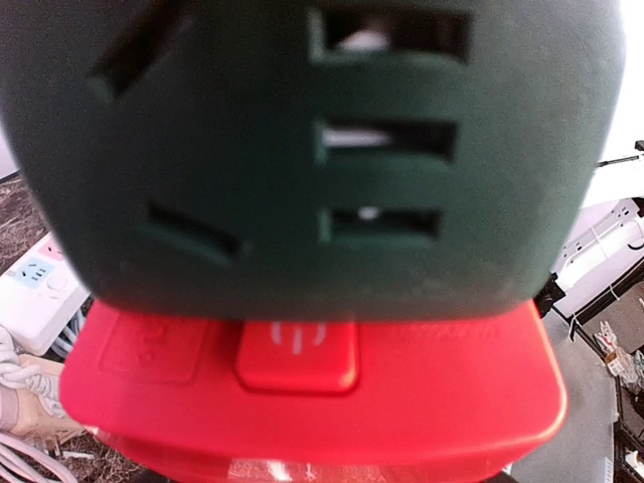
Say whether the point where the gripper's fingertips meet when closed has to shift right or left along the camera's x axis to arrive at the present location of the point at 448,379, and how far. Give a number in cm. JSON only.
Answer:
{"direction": "right", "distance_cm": 2.0}

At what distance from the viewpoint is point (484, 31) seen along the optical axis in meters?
0.032

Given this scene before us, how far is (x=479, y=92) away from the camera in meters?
0.036

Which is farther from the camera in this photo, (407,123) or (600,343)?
(600,343)

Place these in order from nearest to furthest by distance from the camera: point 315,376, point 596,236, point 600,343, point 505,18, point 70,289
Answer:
1. point 505,18
2. point 315,376
3. point 70,289
4. point 596,236
5. point 600,343

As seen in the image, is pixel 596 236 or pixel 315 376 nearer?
pixel 315 376

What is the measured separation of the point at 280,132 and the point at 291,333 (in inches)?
1.33

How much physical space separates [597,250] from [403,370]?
590mm

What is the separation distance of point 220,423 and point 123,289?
0.096 ft

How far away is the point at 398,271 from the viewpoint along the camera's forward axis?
0.165 feet

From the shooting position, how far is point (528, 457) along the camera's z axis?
40.2 centimetres

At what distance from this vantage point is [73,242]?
0.163 feet

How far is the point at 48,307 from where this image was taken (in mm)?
223

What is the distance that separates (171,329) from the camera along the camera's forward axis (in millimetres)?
62

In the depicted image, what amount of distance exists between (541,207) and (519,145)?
0.037 ft

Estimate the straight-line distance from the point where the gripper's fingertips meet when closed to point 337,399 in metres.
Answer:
0.051

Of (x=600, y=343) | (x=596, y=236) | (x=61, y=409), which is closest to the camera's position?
(x=61, y=409)

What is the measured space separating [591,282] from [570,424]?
35.6cm

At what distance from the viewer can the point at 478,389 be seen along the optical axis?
5.1cm

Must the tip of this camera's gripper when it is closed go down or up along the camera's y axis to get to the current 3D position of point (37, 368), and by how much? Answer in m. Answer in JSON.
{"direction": "down", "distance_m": 0.034}

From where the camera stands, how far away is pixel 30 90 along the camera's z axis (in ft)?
0.115

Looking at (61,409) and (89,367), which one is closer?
(89,367)

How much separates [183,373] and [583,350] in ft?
3.212

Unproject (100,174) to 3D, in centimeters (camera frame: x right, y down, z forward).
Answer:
(-3.1, -1.0, 4.3)

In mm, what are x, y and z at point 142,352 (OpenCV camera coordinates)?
(-32, 21, 58)

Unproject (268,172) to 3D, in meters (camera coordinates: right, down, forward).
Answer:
(-0.006, -0.009, 0.043)

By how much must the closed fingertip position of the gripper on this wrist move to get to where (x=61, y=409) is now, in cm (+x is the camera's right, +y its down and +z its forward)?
(-18.1, 6.4, 8.8)
